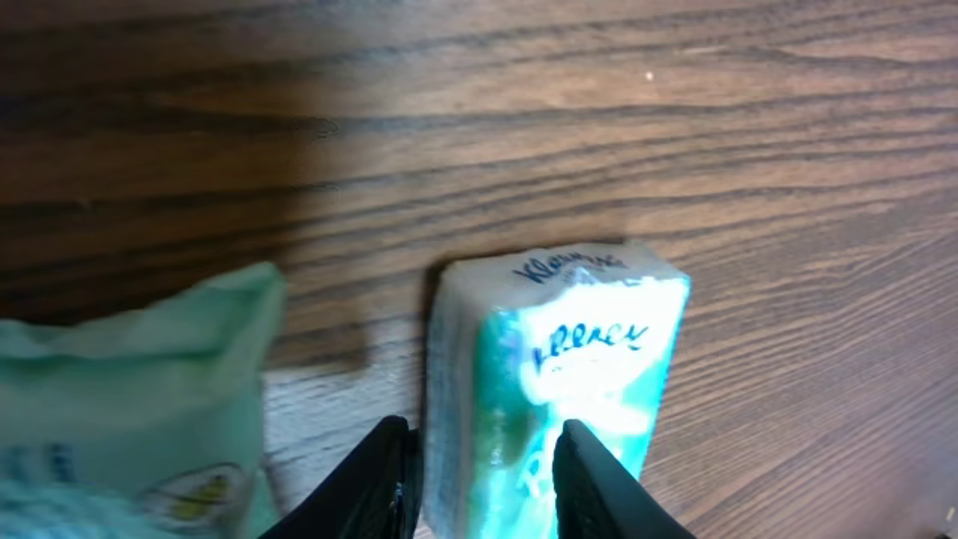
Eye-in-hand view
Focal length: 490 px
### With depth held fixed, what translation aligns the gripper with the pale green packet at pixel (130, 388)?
left 3.7 centimetres, up 3.7 centimetres

